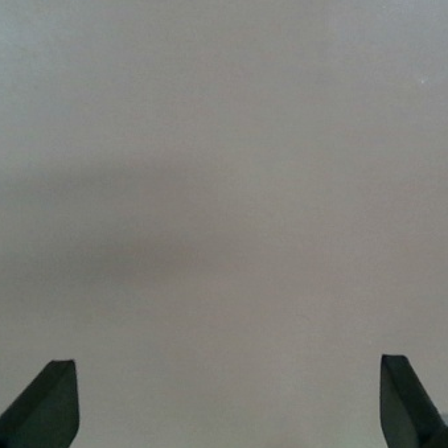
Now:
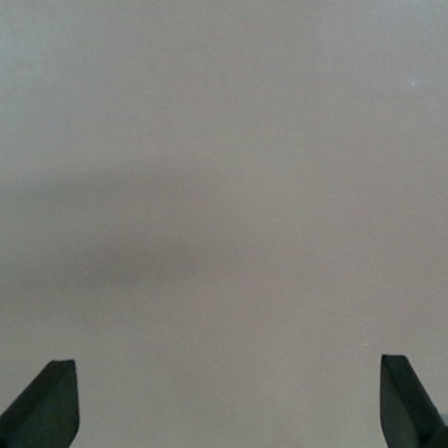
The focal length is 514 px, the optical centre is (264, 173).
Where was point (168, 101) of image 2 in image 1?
[175, 94]
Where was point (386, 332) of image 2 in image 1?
[390, 331]
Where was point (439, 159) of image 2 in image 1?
[447, 157]
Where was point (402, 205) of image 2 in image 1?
[409, 203]
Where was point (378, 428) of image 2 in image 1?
[378, 428]
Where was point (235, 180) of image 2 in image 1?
[242, 175]
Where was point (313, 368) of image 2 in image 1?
[316, 365]
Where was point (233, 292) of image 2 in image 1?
[237, 288]
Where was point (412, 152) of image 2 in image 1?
[421, 150]
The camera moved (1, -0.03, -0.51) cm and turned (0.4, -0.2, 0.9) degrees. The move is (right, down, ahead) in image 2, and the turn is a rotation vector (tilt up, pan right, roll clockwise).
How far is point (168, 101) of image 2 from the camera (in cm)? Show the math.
Match in image 1: (175, 94)
Lens distortion: small
Without the rotation = (175, 94) rotated by (-0.4, 0.2, -0.9) degrees = (176, 99)
Disparity in x = 176 - 168 = 8 px, too small to triangulate
Depth by eye ≈ 56.9 cm
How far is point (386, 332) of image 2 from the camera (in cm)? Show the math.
Match in image 1: (390, 331)
Lens distortion: small
Without the rotation = (390, 331) rotated by (-0.4, 0.2, -0.9) degrees = (395, 333)
Disparity in x = 395 - 386 = 9 px, too small to triangulate
Depth by eye ≈ 62.7 cm
